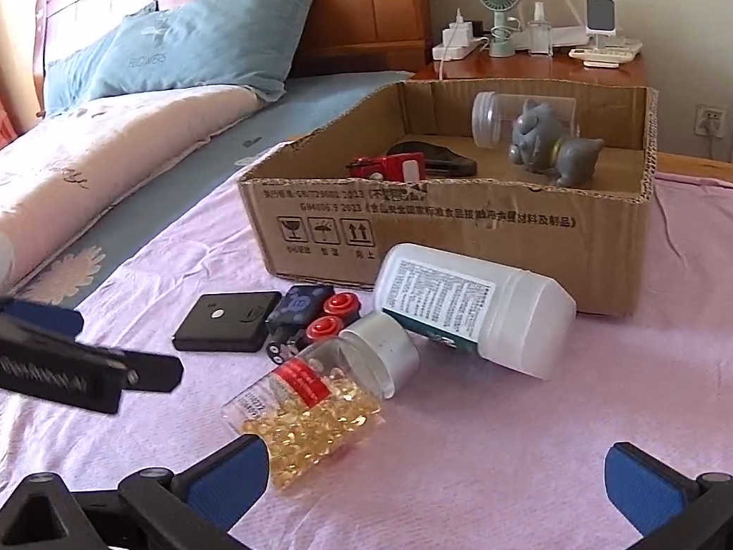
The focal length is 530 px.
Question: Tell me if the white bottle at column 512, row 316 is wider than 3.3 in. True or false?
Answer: false

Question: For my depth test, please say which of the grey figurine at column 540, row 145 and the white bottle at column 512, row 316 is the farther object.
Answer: grey figurine

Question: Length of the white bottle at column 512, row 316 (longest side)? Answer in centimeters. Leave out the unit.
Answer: 9.3

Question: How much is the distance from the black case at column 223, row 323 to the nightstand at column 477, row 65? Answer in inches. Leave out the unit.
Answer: 36.5

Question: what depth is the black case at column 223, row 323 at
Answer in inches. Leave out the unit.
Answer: 12.4

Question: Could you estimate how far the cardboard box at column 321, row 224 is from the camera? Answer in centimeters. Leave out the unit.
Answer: 31.3

